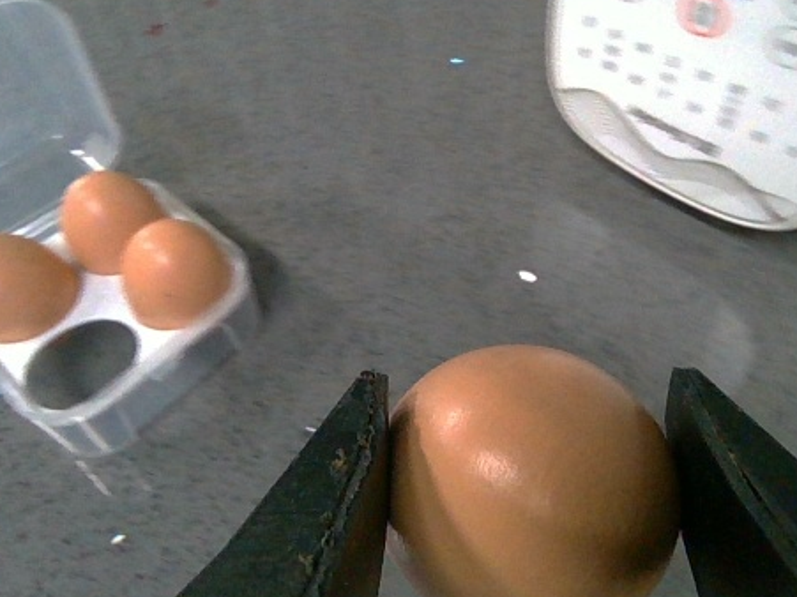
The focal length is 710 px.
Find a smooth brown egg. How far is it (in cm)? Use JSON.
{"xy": [13, 288], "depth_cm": 27.2}
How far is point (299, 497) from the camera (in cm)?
7.3
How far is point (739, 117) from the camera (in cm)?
29.0
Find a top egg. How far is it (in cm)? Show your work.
Pixel: (106, 205)
Opposite edges: (74, 253), (134, 179)
Size in pixels = √((134 − 74)² + (253 − 179)²) = 95 px
True size ≈ 4.0 cm
Depth = focal length × true size ÷ size in pixels = 710 × 4.0 ÷ 95 = 29.9 cm
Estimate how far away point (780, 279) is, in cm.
32.8
